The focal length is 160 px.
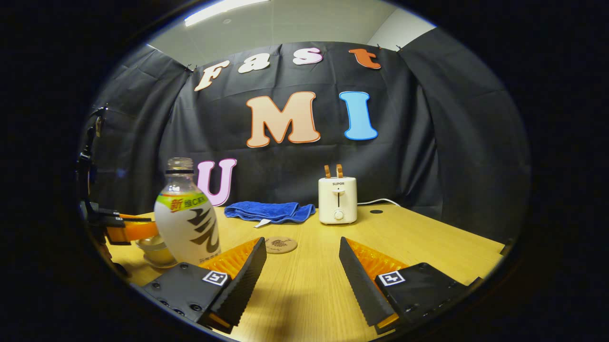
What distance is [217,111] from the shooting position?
0.759 m

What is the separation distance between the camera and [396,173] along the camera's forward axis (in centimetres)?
69.4

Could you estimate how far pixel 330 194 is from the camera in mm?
485

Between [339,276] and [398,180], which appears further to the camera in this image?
[398,180]

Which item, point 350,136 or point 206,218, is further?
point 350,136

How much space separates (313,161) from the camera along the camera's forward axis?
2.505ft

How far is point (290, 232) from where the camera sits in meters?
0.452

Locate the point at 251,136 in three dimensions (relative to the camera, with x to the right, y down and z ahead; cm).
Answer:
(-29.9, -23.6, 77.2)

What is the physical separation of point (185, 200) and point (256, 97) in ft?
2.822

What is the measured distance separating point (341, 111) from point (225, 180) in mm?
768

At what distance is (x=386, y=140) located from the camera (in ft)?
2.281

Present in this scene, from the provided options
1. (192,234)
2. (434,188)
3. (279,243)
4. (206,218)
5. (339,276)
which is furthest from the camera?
(434,188)

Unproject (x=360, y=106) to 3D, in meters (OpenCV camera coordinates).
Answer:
(0.295, -0.418, 0.713)

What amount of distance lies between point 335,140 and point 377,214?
453mm

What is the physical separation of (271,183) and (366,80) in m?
0.901

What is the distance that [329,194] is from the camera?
48.8 cm

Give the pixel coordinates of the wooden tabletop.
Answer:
(428, 242)

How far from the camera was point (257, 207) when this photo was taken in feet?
2.083
